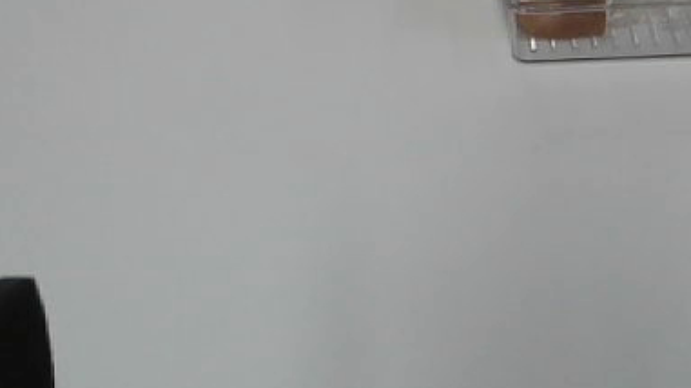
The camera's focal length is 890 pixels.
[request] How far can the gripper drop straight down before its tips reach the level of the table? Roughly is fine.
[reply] about 0.24 metres
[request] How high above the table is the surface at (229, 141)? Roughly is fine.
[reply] about 0.00 metres
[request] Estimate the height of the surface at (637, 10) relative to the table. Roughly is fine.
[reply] about 0.03 metres
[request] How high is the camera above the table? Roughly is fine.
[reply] about 0.36 metres
